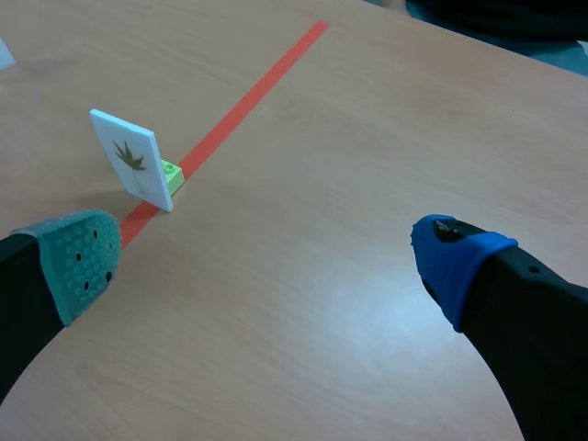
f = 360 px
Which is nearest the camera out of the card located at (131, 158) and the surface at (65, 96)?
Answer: card located at (131, 158)
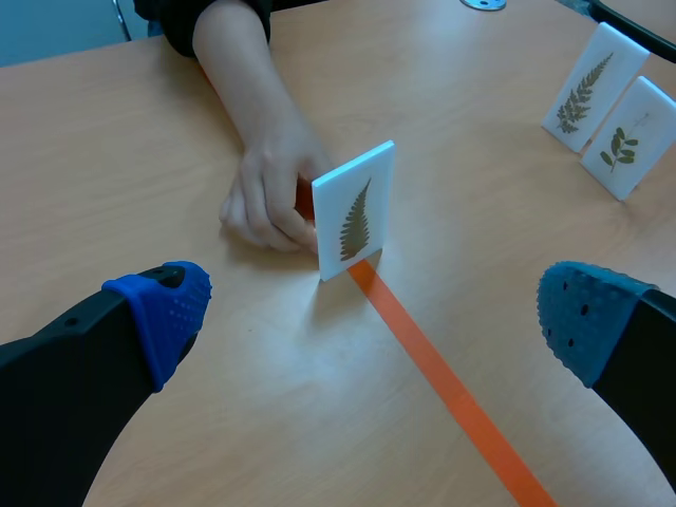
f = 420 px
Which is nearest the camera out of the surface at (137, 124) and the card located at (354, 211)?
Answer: card located at (354, 211)
